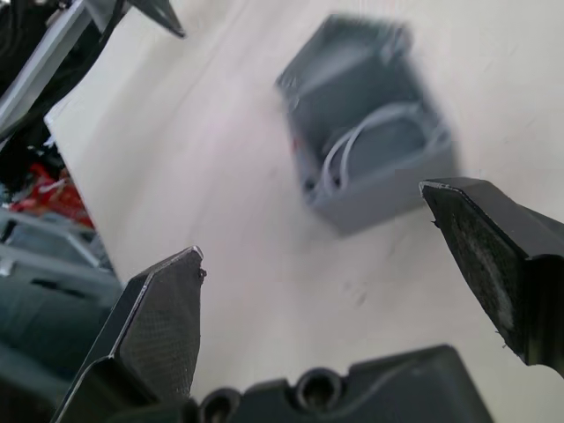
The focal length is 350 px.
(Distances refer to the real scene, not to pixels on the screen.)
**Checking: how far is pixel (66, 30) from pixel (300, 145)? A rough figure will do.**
Around 1.17 m, point to point.

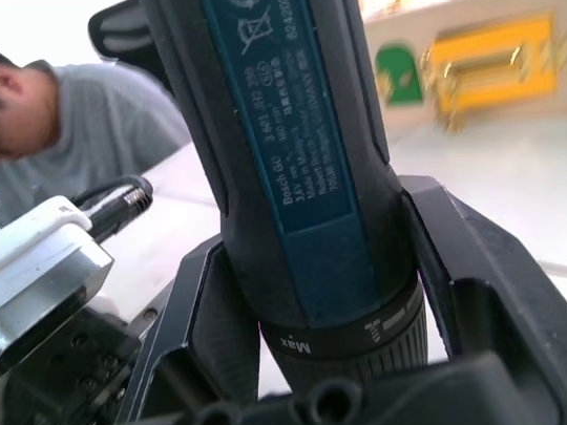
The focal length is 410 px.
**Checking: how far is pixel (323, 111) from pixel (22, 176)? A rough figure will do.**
Around 0.97 m, point to point.

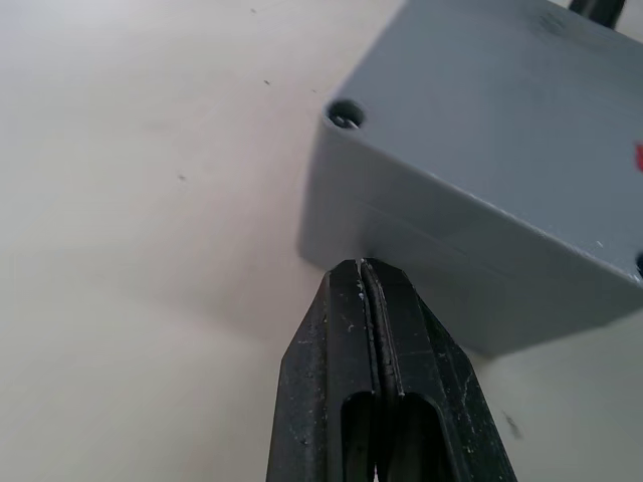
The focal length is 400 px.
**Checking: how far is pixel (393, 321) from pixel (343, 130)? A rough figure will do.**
Around 0.03 m, point to point.

